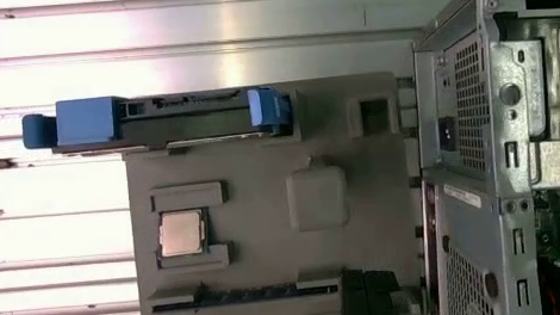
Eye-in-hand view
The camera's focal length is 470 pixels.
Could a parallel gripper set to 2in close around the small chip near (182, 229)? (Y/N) Y
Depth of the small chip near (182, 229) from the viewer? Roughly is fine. 36cm
